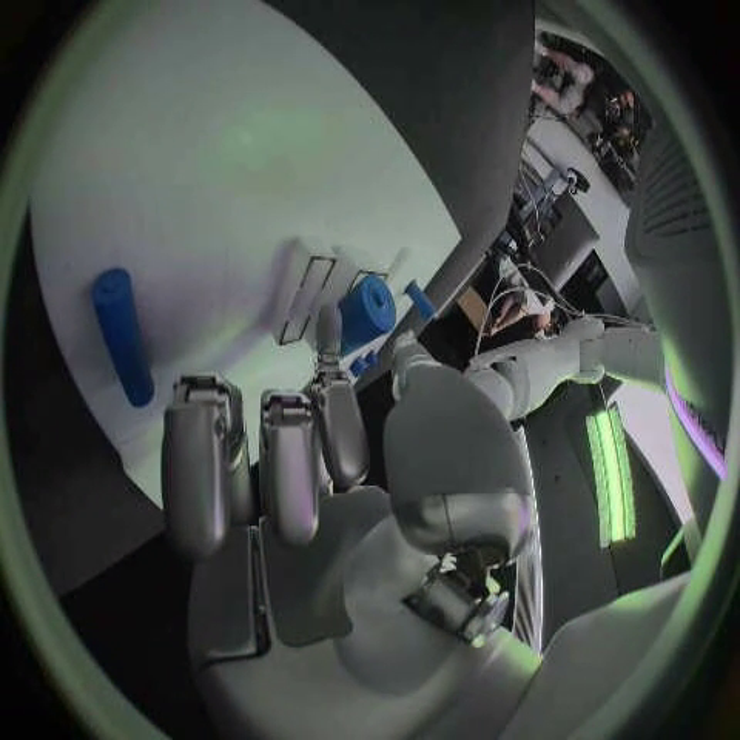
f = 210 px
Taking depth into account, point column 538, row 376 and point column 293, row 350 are 40.4 centimeters apart.
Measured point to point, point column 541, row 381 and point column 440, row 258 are 26.8 centimeters apart.
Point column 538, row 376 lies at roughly 30.2 centimeters from the camera.
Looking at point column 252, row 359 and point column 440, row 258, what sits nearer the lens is point column 252, row 359.
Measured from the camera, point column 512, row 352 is 33.2 centimeters away.
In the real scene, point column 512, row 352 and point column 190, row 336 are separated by 44.4 centimeters, point to point.
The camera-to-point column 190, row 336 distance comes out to 8.2 centimeters.
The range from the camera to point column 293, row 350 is 16.8 centimeters.
